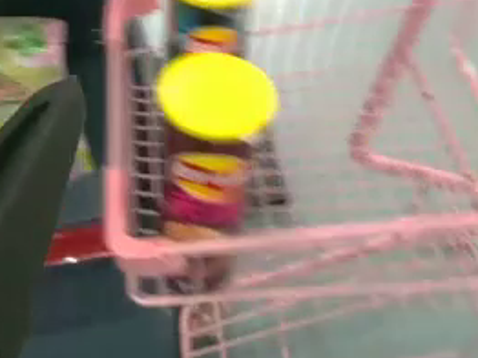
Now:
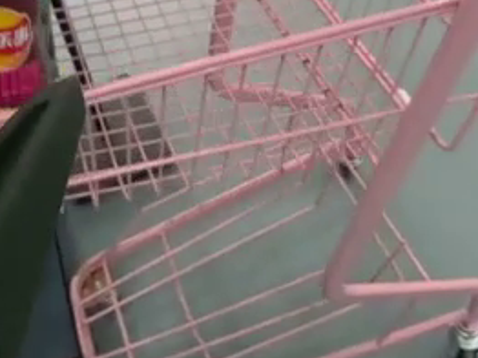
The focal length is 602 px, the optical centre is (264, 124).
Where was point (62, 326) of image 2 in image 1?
[162, 355]
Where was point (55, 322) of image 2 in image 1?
[164, 352]
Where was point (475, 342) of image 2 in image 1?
out of view
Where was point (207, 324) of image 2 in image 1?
out of view
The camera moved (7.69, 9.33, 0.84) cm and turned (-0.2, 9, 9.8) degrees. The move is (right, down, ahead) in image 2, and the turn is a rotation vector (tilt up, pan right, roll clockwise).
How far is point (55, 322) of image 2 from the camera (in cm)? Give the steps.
Same point in image 1: (164, 352)
Lens distortion: small
Corrected for the turn = (164, 352) rotated by (0.2, -9, -9.8) degrees = (106, 380)
Parallax in y = 380 - 322 = 58 px
Pixels from centre = 380 - 124 = 256 px
Depth = (focal length × move down - pixels from centre × move ahead) / parallax = (602 × 9.33 - 256 × 0.84) / 58 = (5616.66 - 215.04) / 58 = 5401.62 / 58 = 93.1 cm
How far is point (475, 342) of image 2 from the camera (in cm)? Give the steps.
Same point in image 1: out of view, so can't triangulate
Estimated depth ≈ 94.7 cm
